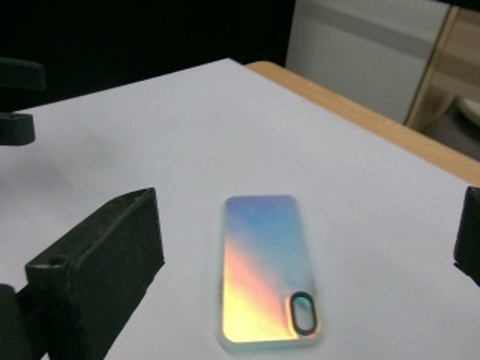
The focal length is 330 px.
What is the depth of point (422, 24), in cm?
130.0
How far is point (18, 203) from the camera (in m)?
0.30
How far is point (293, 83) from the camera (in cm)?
60.6
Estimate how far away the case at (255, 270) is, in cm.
27.8
